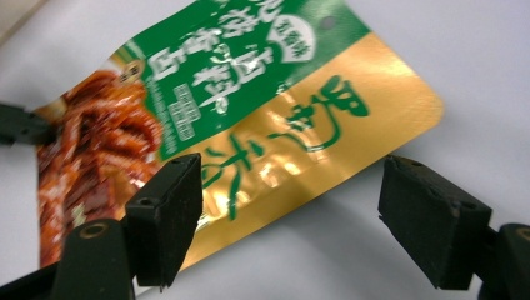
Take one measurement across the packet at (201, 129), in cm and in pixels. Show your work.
Real span ≈ 23.7 cm
Edge pixels: (40, 220), (373, 33)
Apparent span = sqrt((373 - 40)^2 + (220 - 33)^2) = 382 px
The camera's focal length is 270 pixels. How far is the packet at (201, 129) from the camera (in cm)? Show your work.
Distance = focal length * real span / apparent span = 270 * 23.7 / 382 = 16.8 cm
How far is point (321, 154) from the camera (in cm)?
14.4
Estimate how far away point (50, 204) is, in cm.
17.2
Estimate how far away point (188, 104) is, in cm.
17.0
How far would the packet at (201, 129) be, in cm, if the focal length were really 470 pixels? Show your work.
Distance = focal length * real span / apparent span = 470 * 23.7 / 382 = 29.2 cm
